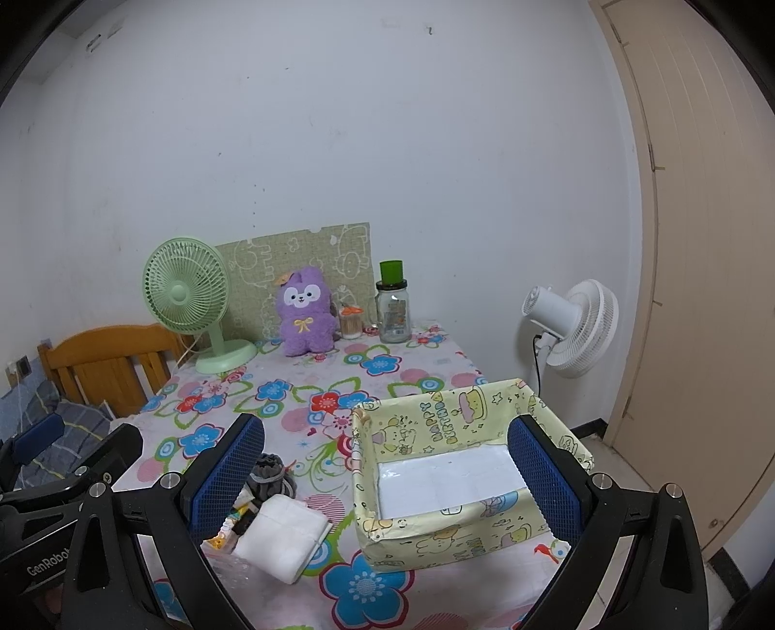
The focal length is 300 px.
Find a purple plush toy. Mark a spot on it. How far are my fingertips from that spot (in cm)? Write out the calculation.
Where the fingertips would meet: at (387, 414), depth ≈ 12.9 cm
Purple plush toy: at (306, 313), depth ≈ 67.6 cm
Forward = object depth - fingertip depth = 67.6 - 12.9 = 54.7 cm
Right of the fingertips ≈ -18.2 cm
Down from the fingertips ≈ -8.1 cm
Distance = √(forward² + right² + down²) = √(54.7² + (-18.2)² + (-8.1)²) = 58.2 cm
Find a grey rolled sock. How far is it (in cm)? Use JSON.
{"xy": [265, 478], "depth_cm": 27.8}
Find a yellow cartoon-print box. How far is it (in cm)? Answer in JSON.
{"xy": [451, 427], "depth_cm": 32.4}
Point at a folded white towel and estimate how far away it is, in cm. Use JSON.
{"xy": [281, 536], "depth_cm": 22.7}
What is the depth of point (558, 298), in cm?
69.9
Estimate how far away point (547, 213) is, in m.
0.776
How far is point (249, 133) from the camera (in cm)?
60.7
